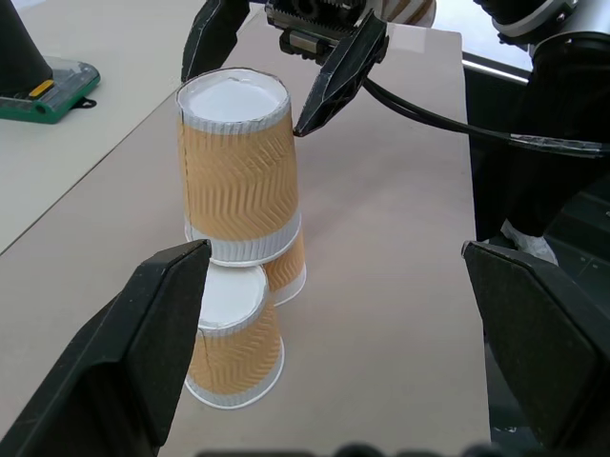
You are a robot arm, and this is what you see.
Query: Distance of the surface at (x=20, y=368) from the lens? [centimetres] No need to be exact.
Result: 24 centimetres.
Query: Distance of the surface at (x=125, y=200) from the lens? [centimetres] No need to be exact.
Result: 35 centimetres.
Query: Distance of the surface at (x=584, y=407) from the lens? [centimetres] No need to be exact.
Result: 6 centimetres.
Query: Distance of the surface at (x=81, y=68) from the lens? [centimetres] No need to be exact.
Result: 48 centimetres.
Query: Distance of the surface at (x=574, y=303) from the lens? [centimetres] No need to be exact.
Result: 7 centimetres.
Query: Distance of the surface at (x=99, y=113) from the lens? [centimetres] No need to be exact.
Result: 45 centimetres.
